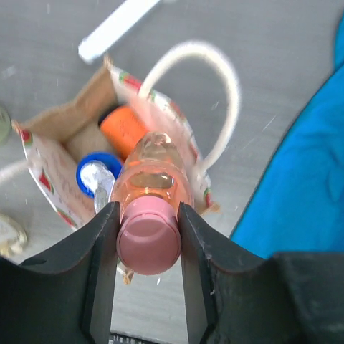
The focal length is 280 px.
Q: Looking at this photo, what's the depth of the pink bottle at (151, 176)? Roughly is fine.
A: approximately 0.16 m
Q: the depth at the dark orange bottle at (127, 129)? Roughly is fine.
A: approximately 0.40 m
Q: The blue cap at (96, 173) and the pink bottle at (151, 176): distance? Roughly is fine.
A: approximately 0.13 m
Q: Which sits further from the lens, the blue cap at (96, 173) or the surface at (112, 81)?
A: the surface at (112, 81)
